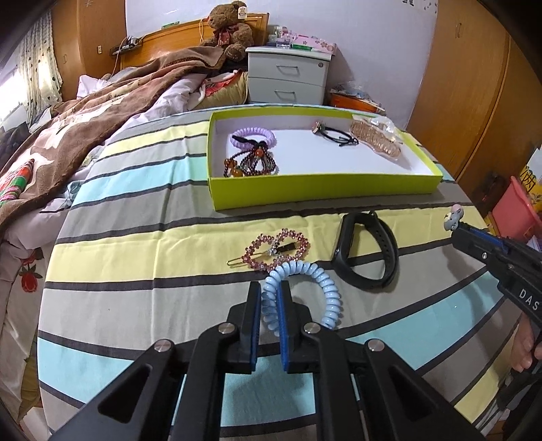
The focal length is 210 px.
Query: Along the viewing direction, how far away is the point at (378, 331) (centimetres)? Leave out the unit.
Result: 11.8
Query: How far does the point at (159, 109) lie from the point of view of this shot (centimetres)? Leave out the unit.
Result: 46.1
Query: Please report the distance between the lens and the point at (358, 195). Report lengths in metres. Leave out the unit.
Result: 0.190
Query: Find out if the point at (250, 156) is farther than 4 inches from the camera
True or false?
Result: true
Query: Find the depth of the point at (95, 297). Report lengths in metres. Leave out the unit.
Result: 0.117
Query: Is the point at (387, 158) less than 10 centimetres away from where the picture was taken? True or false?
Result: false
